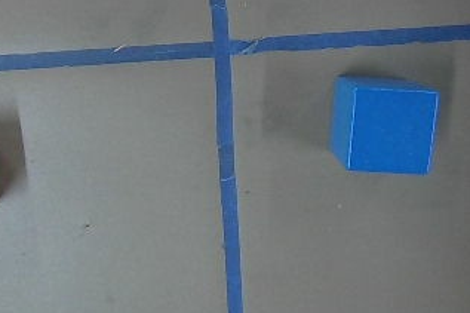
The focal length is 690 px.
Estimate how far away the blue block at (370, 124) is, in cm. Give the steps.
Real size ≈ 6.1 cm
Opposite edges: (333, 121), (434, 130)
Size in the image = √((434 - 333)² + (130 - 121)²) = 101 px
Depth = focal length · real size / size in the image = 690 · 6.1 / 101 = 41.7 cm
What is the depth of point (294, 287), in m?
0.454
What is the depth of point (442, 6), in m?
0.427
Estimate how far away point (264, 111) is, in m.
0.435
